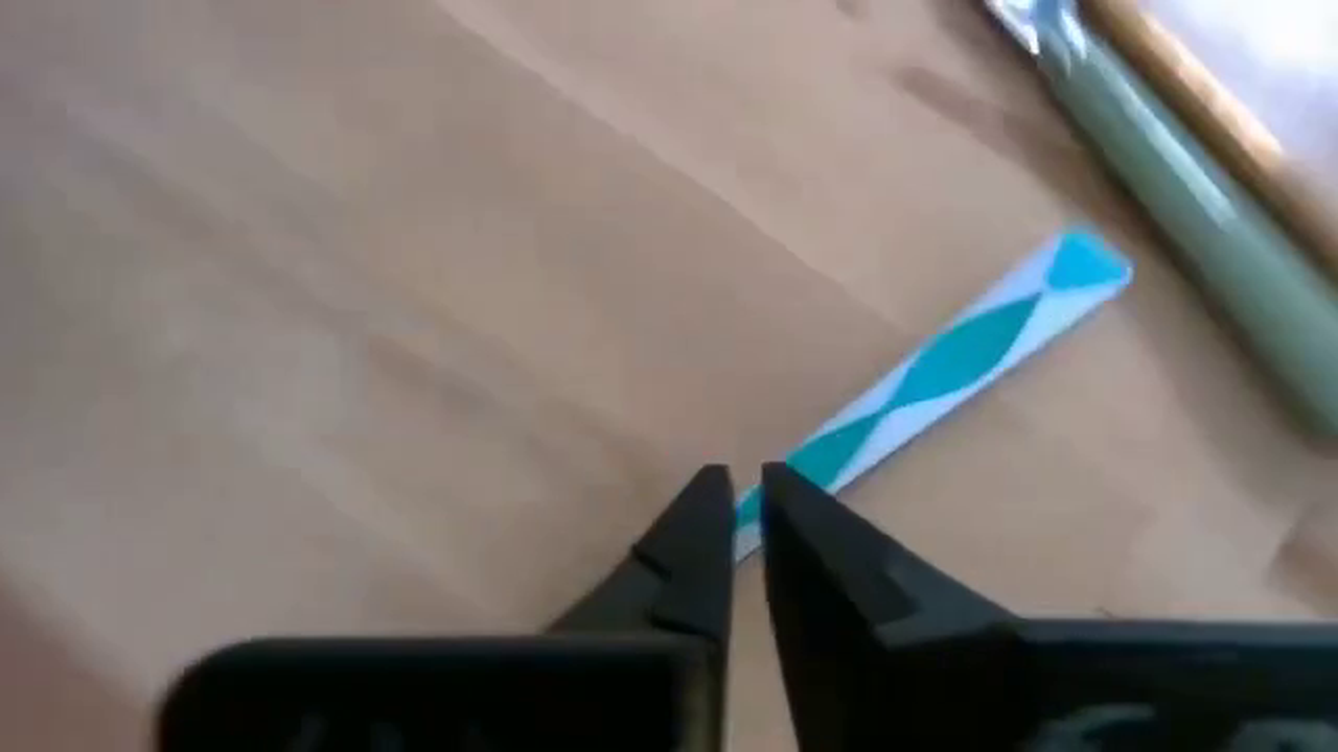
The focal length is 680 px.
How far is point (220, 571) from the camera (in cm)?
12.4
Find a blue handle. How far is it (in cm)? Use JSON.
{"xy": [966, 356], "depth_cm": 13.2}
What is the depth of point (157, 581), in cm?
12.3
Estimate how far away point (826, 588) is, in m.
0.07
